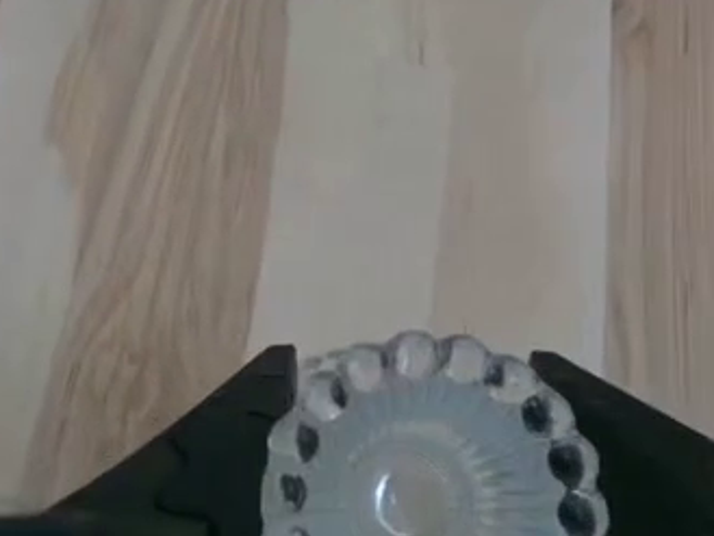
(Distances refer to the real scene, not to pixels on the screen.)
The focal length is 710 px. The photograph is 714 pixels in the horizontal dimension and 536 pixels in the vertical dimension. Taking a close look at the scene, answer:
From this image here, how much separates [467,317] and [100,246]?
0.314ft

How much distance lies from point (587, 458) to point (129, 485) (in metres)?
0.051

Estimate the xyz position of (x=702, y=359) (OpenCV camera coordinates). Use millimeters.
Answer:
(85, 22, 173)

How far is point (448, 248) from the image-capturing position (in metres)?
0.182

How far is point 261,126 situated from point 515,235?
0.244ft

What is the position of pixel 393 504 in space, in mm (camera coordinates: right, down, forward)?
(4, 29, 86)

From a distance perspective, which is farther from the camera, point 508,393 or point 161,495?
point 508,393

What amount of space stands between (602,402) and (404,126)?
12.2 cm

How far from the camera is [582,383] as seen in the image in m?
0.092

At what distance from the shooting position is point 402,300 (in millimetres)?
177

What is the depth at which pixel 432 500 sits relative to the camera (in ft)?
0.281

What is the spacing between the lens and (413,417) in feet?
0.283

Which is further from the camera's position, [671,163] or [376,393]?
[671,163]

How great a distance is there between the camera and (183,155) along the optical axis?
190 millimetres

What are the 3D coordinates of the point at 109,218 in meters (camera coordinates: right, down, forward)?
(-0.065, -0.013, 0.184)

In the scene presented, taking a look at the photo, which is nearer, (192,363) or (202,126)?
(192,363)

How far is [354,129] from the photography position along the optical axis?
0.631 ft

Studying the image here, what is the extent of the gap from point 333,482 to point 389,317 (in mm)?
92

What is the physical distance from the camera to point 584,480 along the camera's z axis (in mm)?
83

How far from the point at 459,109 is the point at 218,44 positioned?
71 mm

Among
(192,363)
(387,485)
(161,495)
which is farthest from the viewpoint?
(192,363)

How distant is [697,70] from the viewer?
0.199 meters

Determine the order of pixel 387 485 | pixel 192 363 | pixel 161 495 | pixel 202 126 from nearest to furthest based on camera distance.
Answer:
pixel 161 495 → pixel 387 485 → pixel 192 363 → pixel 202 126
